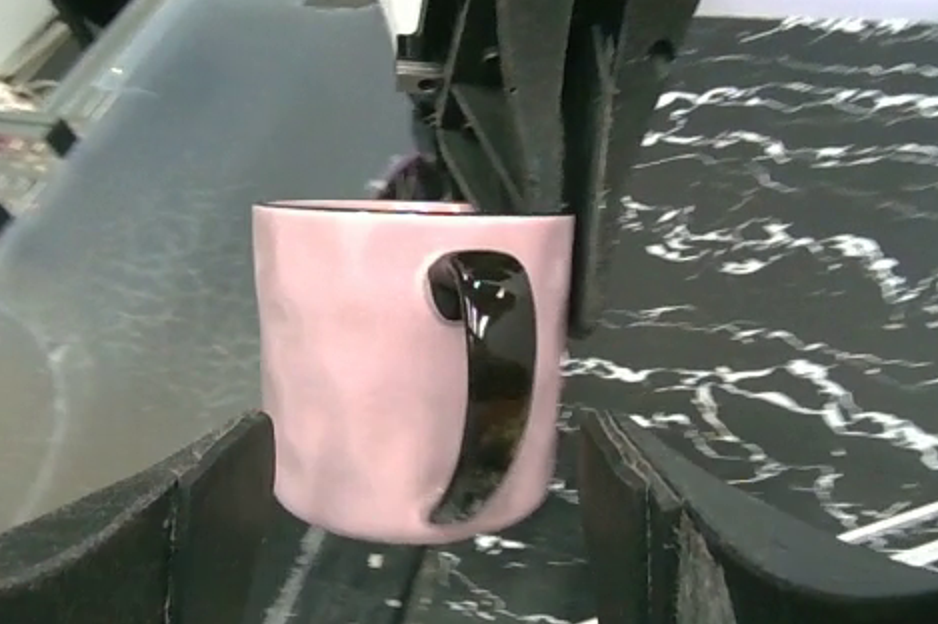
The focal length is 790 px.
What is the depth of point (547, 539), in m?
0.459
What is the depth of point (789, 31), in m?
0.665
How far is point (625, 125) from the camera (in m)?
0.210
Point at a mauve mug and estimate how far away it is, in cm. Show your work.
Pixel: (413, 317)
Opposite edges: (404, 543), (414, 203)
Size in pixels = sqrt((414 - 404)^2 + (543 - 203)^2) = 340 px
True size ≈ 8.4 cm
Distance = focal length * true size / size in pixels = 790 * 8.4 / 340 = 19.5 cm
